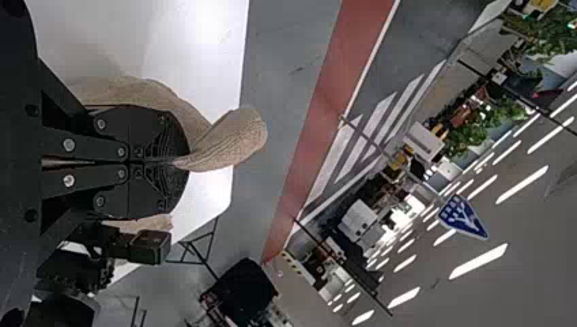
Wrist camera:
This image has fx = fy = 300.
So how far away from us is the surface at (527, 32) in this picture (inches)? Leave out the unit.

259.3

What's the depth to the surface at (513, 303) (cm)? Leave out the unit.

315.1

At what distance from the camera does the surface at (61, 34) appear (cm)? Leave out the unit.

34.7

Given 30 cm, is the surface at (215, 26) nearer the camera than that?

no

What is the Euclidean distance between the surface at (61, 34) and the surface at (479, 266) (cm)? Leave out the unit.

552.7

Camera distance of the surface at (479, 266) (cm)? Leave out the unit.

449.1

